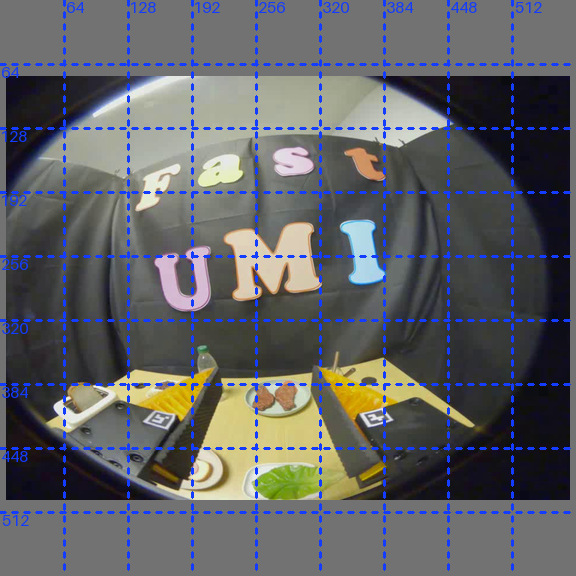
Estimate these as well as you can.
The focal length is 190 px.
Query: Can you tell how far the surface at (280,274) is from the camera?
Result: About 77 cm.
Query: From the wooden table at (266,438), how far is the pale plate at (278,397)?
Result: About 18 cm.
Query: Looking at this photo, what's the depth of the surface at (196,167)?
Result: About 75 cm.
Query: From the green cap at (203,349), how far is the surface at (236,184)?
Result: About 81 cm.
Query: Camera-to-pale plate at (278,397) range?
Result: About 51 cm.
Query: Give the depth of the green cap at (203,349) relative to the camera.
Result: About 51 cm.
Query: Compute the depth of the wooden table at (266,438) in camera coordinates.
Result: About 33 cm.
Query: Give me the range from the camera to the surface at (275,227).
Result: About 77 cm.
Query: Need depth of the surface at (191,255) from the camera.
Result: About 75 cm.
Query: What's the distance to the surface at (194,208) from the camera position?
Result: About 75 cm.
